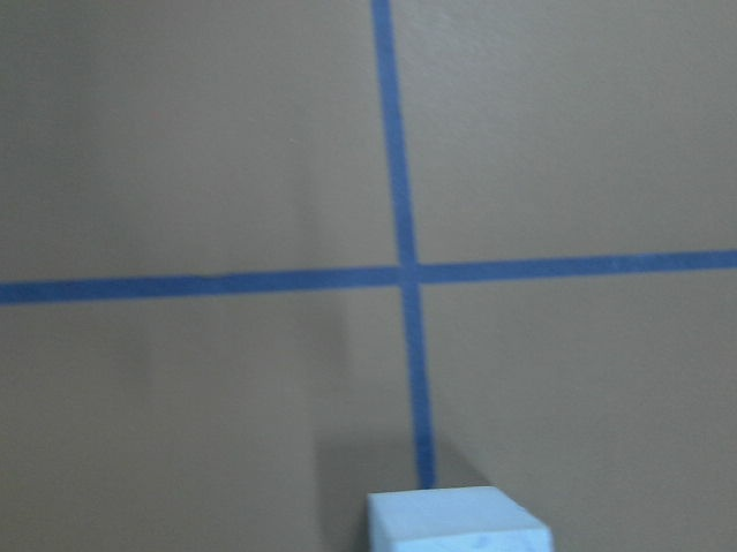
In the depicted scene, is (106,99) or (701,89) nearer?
(106,99)

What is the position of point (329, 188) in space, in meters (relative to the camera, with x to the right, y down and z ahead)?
(-0.019, -0.042, 0.256)

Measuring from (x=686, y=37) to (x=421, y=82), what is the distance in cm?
14.8

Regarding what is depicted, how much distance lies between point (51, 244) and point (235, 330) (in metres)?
0.091

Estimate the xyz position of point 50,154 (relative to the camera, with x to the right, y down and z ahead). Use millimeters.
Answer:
(-145, -55, 243)

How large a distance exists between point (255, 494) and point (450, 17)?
0.248m

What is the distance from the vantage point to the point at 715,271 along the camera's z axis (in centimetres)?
27.8

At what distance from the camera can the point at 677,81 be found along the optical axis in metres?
0.282

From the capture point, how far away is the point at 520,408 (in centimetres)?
26.0

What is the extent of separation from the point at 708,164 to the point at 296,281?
22.3 centimetres

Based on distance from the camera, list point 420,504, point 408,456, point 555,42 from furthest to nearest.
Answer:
point 555,42 > point 408,456 > point 420,504

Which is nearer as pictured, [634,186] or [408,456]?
[408,456]

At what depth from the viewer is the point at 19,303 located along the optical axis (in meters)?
0.237

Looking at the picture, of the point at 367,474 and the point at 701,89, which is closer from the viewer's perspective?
the point at 367,474

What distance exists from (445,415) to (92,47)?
0.239m

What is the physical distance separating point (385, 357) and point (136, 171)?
144mm

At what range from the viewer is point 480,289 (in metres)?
0.262

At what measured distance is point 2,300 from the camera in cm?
23.7

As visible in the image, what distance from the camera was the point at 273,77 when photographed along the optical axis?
256 millimetres

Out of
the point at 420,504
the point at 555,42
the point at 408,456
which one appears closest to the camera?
the point at 420,504

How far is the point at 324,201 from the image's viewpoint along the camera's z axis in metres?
0.255

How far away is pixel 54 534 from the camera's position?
23.3 centimetres

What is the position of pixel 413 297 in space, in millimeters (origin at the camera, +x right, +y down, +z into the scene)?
(22, 11, 257)
